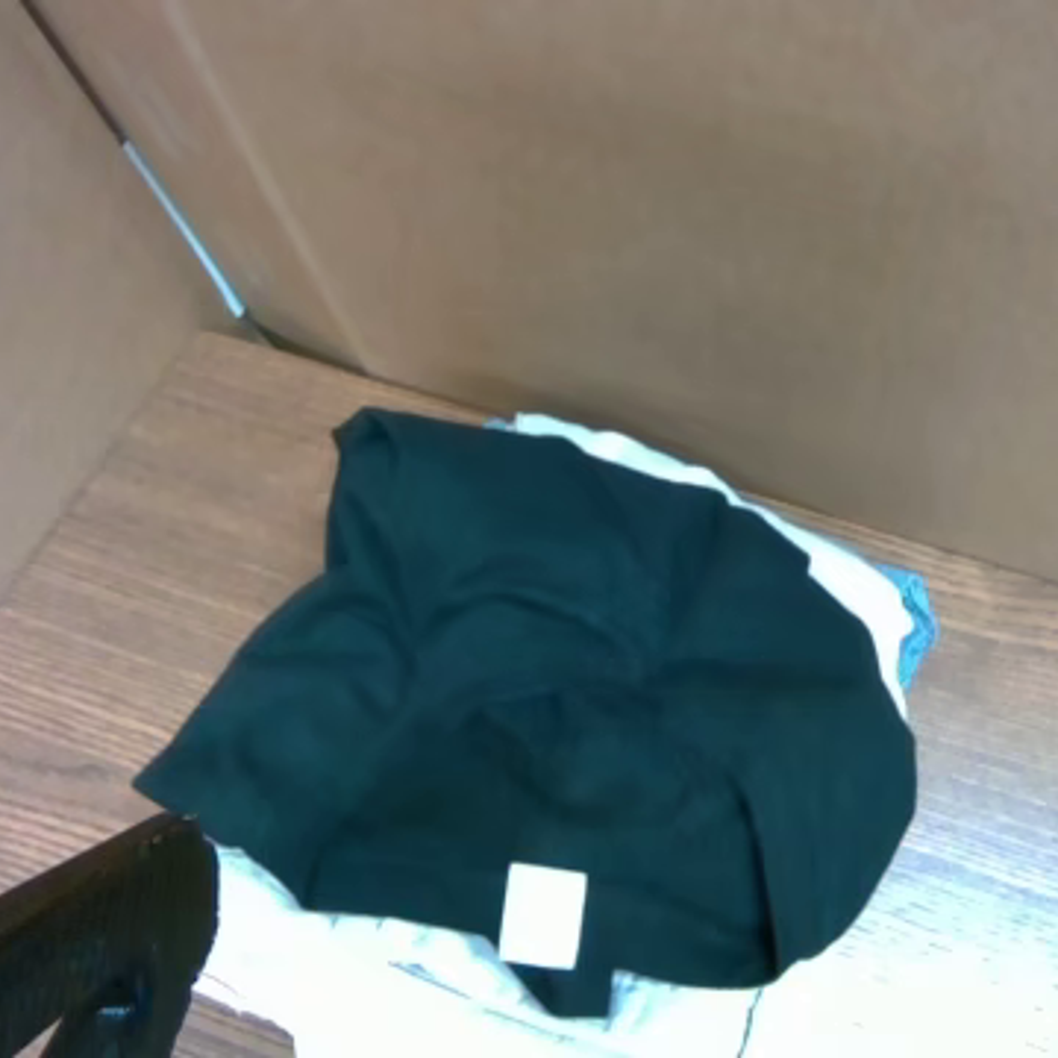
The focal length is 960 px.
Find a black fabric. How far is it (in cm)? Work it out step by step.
Position in the image: (562, 686)
Opposite edges: (308, 582), (863, 904)
Apparent size = sqrt((863 - 308)^2 + (904 - 582)^2) = 642 px
Real size ≈ 25.9 cm
Depth = focal length * real size / apparent size = 960 * 25.9 / 642 = 38.7 cm
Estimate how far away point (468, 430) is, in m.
0.406
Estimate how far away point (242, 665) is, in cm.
39.6
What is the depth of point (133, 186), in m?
0.504
